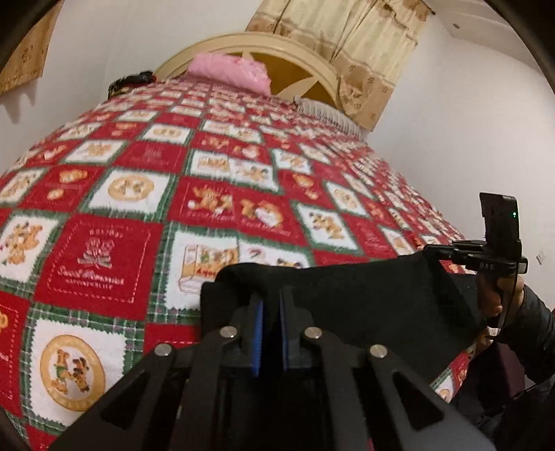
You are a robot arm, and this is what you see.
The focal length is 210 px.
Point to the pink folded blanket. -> 229,71
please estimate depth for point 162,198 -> 7.9 inches.
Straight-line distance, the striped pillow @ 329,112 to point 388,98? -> 33.4 inches.
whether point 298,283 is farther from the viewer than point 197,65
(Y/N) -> N.
